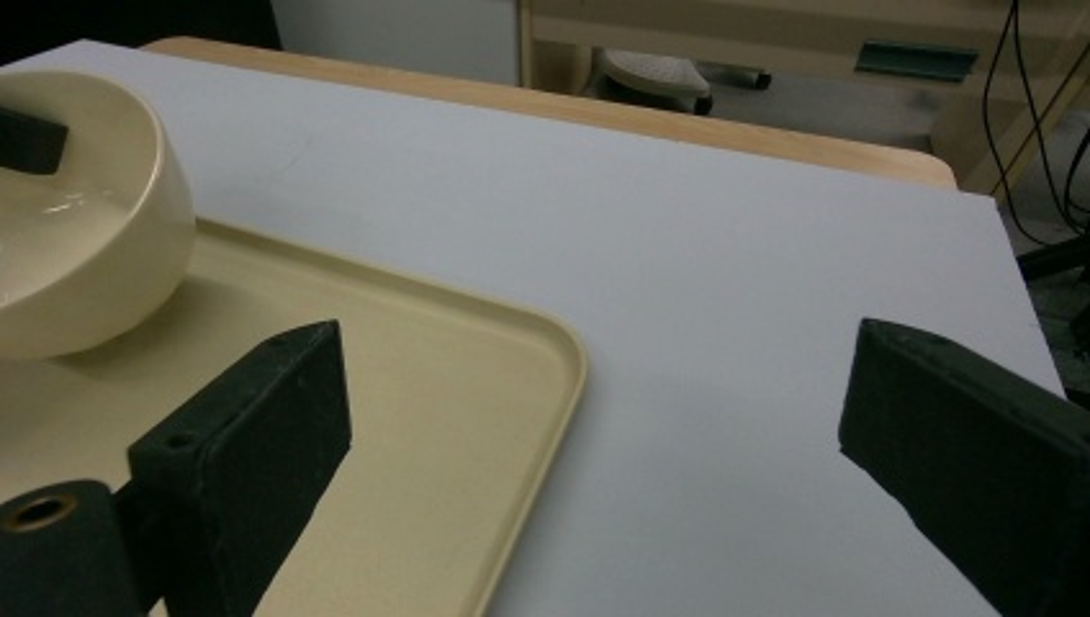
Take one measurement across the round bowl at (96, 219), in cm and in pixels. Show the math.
Actual size ≈ 11.2 cm
Edge pixels: (97, 78), (97, 343)
Size in pixels = 343 - 78 = 265 px
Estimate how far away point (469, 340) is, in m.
0.255
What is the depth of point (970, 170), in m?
1.326
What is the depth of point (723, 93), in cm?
189.4
